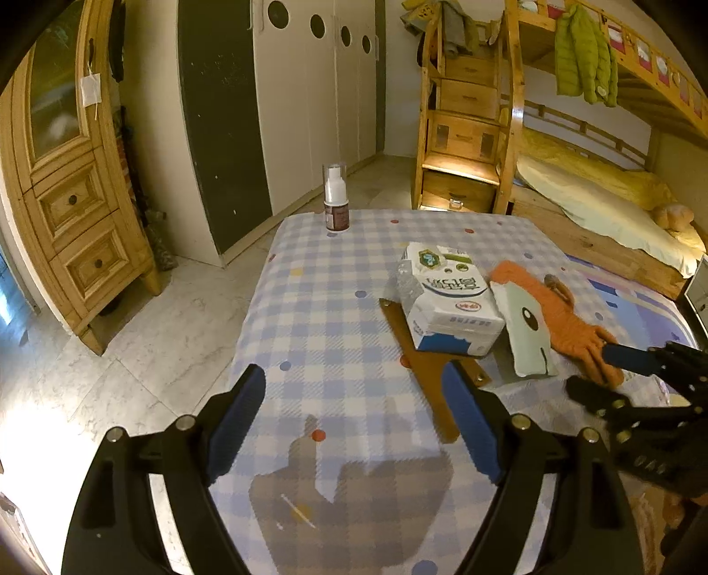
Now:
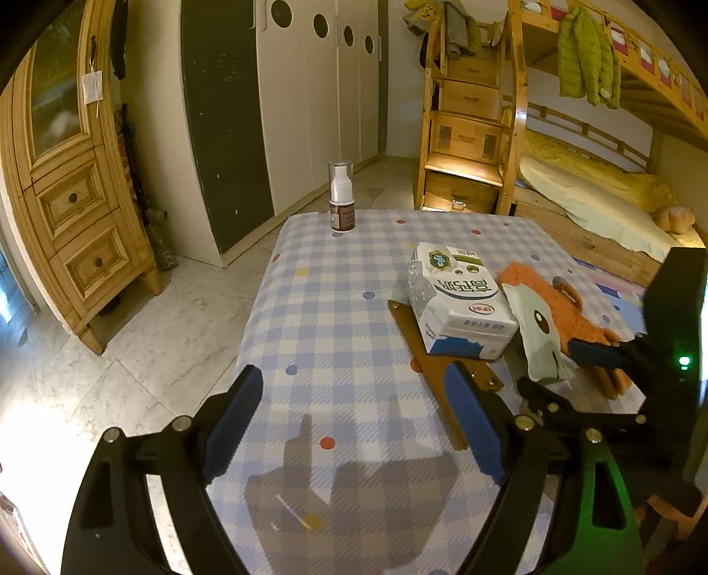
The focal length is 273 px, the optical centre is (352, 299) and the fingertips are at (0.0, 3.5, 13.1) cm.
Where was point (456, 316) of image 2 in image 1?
[442, 313]
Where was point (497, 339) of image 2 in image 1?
[484, 336]
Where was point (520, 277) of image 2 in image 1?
[511, 275]
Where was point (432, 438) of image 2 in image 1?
[420, 432]
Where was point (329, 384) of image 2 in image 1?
[320, 380]
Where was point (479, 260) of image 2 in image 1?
[468, 258]
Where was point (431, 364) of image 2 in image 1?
[420, 360]
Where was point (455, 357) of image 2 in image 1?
[447, 354]
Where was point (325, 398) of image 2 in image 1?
[316, 393]
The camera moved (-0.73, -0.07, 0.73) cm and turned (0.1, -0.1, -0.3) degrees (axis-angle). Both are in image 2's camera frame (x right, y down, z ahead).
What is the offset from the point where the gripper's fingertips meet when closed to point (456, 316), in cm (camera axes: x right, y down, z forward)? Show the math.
Match in image 1: (442, 313)
Lens distortion: too large to triangulate
Depth ~ 17.0 cm
Right of the camera ~ 6.8 cm
Down from the camera ~ 1.1 cm
Offset = (right, down, depth) - fingertips = (6.8, 1.1, 17.0) - (0.0, 3.5, 13.1) = (6.8, -2.4, 3.9) cm
Between the fingers? no
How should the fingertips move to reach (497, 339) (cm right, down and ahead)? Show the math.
Match in image 1: (484, 336)
Lens distortion: too large to triangulate
Depth ~ 17.8 cm
Right of the camera ~ 10.6 cm
Down from the camera ~ 2.9 cm
Offset = (right, down, depth) - fingertips = (10.6, 2.9, 17.8) - (0.0, 3.5, 13.1) = (10.6, -0.6, 4.7) cm
Between the fingers? no
